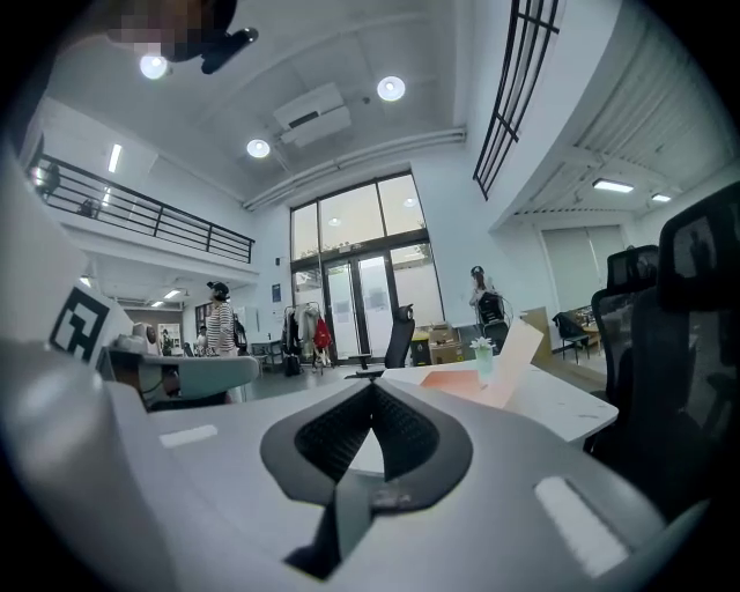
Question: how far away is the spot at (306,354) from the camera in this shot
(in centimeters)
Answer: 387.1 cm

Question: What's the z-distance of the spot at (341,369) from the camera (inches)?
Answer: 137.1 in

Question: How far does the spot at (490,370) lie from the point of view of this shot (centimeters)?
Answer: 62.5 cm

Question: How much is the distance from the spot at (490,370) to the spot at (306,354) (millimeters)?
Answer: 4013 mm

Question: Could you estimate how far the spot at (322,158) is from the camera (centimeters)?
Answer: 377.0 cm

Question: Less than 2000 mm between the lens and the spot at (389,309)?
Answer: No

